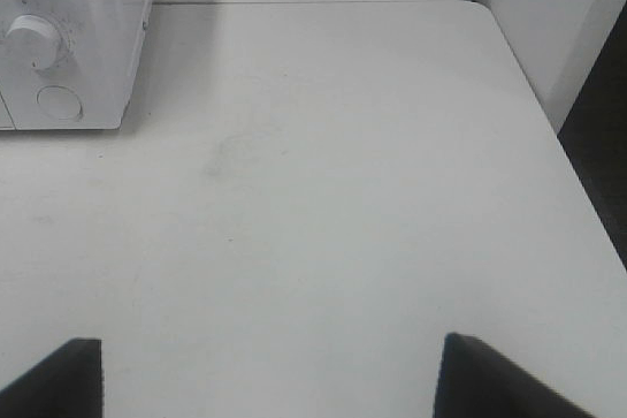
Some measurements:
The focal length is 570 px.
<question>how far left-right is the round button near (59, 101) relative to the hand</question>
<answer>For the round button near (59, 101): 172 millimeters to the left.</answer>
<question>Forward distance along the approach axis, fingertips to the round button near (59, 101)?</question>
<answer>The round button near (59, 101) is 402 millimeters ahead.</answer>
